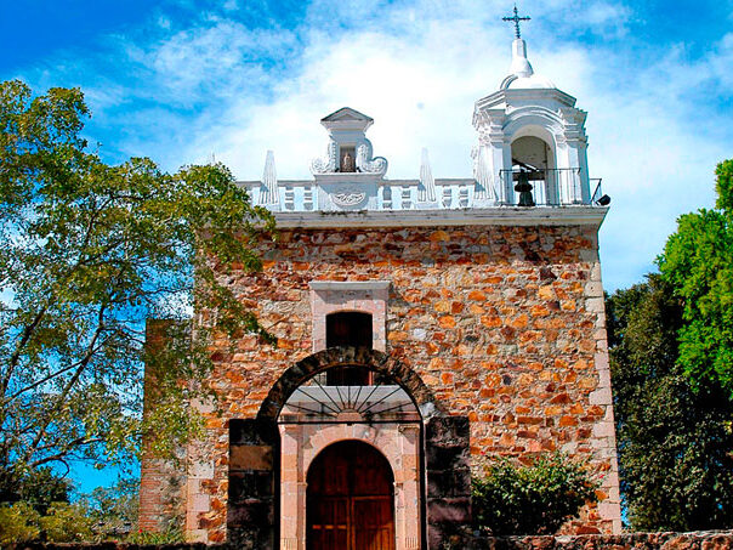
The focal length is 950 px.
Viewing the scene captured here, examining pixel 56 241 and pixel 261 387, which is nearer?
pixel 56 241

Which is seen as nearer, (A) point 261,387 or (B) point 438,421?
(B) point 438,421

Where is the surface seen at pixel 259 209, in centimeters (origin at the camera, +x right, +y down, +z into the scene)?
(-151, -92, 1327)

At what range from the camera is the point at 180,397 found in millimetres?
11934

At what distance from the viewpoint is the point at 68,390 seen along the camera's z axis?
11084 millimetres

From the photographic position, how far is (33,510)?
12749 mm

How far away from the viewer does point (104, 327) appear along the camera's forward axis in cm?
1156

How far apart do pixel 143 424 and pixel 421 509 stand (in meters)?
3.44

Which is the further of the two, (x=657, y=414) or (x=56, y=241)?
(x=657, y=414)

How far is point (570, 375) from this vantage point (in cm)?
1490

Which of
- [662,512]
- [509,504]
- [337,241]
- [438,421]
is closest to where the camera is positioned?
[438,421]

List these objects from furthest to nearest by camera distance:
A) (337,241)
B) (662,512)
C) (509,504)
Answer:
(662,512) > (337,241) > (509,504)

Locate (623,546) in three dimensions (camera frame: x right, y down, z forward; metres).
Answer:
(2.96, 3.14, 10.90)

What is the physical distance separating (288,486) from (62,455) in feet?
14.1

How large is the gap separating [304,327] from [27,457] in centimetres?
528

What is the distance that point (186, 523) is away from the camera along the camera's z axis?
14.6 meters

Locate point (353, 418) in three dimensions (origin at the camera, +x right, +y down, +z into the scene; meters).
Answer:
(-0.20, 2.20, 14.54)

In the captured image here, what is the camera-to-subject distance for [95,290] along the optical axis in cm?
1106

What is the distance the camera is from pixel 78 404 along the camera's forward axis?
10887 millimetres

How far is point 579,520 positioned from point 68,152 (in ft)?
29.4

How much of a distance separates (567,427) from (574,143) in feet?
15.9

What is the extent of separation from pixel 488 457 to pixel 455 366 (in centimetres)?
151

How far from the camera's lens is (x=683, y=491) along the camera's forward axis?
18.6 m
